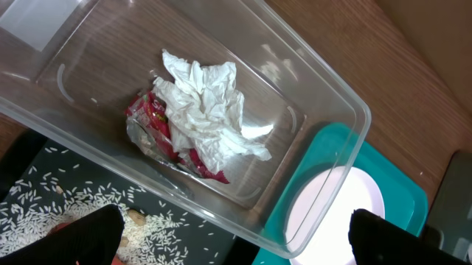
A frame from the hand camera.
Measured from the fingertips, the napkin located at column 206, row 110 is 0.183 m away.
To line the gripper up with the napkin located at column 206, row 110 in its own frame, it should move 0.032 m left and 0.021 m down.
